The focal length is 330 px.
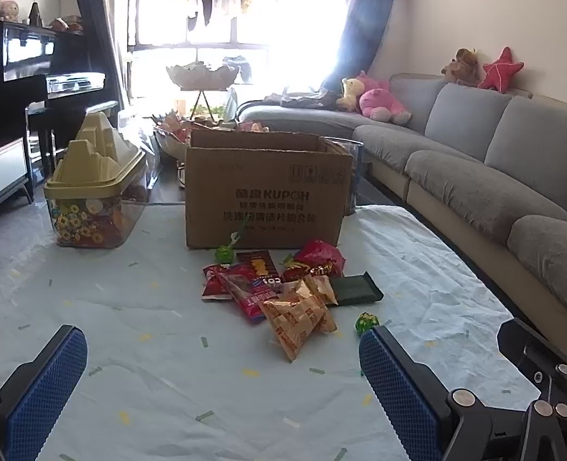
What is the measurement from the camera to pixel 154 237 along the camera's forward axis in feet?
1.601

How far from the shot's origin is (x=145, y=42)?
3582 millimetres

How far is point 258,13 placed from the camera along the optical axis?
3113 mm

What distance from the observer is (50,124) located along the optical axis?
176.2 centimetres

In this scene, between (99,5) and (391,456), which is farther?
(99,5)

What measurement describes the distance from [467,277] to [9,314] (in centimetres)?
65.2

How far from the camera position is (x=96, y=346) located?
0.275m

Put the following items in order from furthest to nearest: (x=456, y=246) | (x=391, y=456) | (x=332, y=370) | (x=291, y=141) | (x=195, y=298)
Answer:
(x=456, y=246)
(x=291, y=141)
(x=195, y=298)
(x=332, y=370)
(x=391, y=456)

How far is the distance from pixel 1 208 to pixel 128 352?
184.4 centimetres

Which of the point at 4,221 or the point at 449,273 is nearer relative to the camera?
the point at 449,273

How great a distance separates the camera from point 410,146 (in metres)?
1.590

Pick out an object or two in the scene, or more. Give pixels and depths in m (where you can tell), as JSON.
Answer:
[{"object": "open cardboard box", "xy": [267, 191], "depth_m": 0.451}, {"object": "green lollipop", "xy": [366, 323]}, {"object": "dark green bar", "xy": [359, 289], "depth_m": 0.409}, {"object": "yellow castle lid", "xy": [90, 166], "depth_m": 0.397}, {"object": "orange packet", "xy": [297, 315], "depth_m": 0.316}]

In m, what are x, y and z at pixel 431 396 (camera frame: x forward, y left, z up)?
(0.072, -0.040, -0.041)

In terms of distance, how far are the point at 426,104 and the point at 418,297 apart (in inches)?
89.99

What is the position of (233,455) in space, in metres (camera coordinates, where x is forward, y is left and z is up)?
(0.206, 0.030, -0.169)

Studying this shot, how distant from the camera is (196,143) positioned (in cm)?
53.8

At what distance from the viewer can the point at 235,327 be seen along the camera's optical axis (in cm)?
33.9

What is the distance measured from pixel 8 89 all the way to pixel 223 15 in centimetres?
248.7
